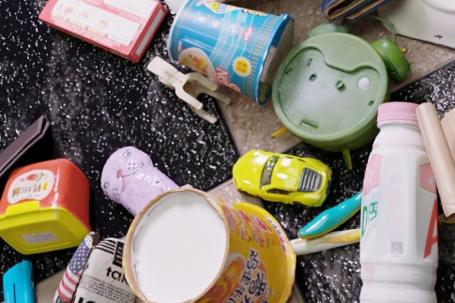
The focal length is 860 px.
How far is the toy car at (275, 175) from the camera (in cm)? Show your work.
Edges: (231, 170), (329, 186)
Actual size ≈ 9.8 cm
Apparent size = √((329 − 231)² + (186 − 170)²) = 99 px
Depth = focal length × actual size / apparent size = 860 × 9.8 / 99 = 85.1 cm
